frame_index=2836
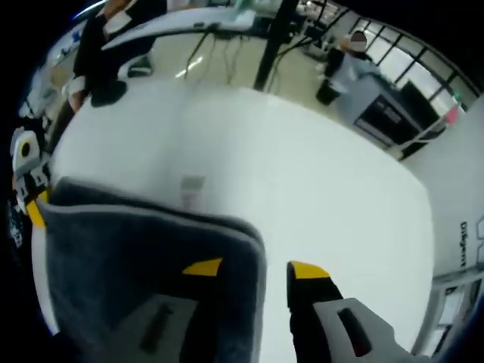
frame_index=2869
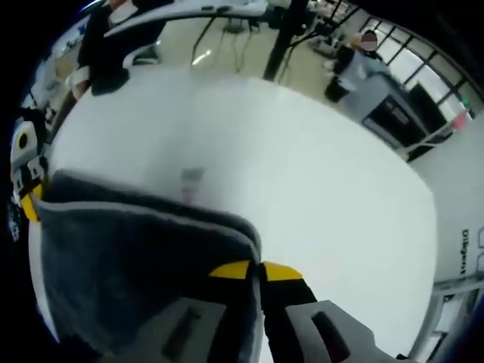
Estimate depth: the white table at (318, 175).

7.5 inches

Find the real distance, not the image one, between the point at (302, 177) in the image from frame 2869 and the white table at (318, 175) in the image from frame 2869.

1.0 inches

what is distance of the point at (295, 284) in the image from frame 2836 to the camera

3.2 inches

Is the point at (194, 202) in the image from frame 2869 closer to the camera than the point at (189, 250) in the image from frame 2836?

No

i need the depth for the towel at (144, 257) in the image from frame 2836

4.5 inches

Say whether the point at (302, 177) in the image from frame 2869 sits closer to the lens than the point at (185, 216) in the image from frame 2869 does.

No

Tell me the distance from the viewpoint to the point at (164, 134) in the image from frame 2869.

6.3 inches

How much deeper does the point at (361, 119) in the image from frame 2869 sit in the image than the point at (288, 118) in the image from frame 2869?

45.3 inches

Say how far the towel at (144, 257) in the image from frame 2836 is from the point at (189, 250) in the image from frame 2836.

1.9 inches

